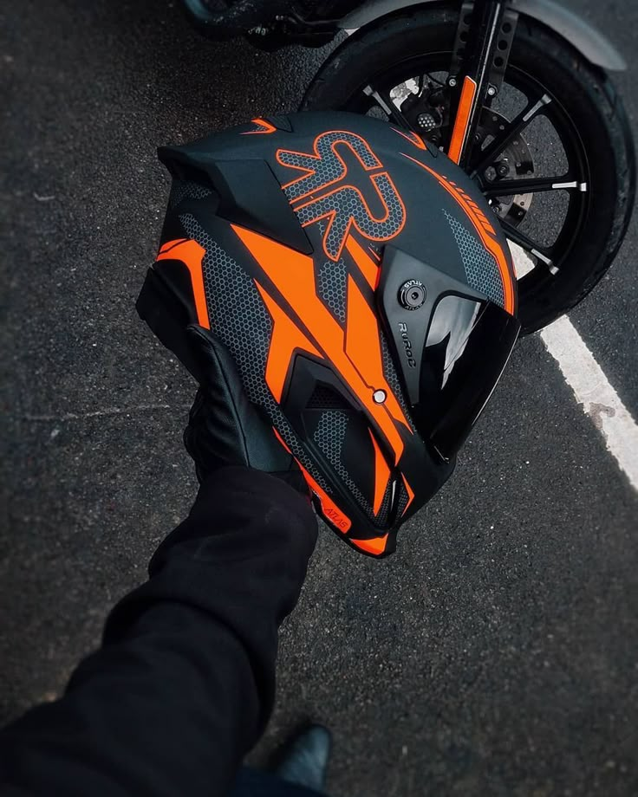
[INFO] width of the orange and black helmet near (x=342, y=301) in scene: 10.1 inches
[INFO] the dark tinted visor near (x=461, y=367) / the black motorcycle glove near (x=231, y=421) distance: 7.3 inches
